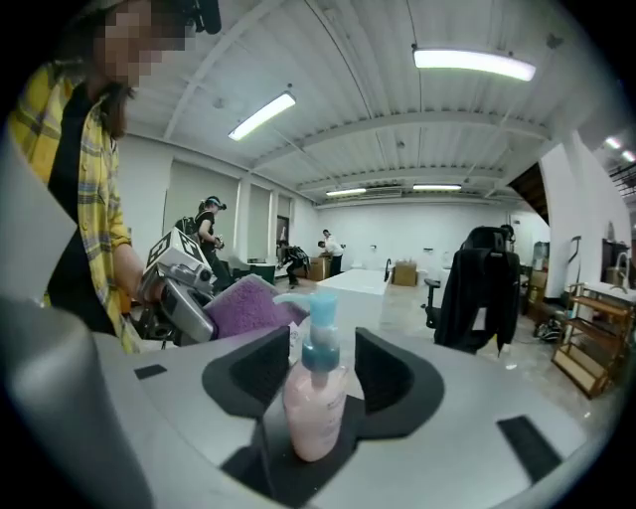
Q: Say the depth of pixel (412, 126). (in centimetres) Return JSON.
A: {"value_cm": 156.8}
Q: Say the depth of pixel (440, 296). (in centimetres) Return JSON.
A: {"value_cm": 277.5}
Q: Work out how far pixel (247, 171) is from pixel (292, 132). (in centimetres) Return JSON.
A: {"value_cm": 171.6}
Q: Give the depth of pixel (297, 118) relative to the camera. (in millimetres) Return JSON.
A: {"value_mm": 1811}
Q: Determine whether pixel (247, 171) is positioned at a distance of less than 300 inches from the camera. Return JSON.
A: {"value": true}
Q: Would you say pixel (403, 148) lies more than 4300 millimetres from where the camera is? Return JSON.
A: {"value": false}
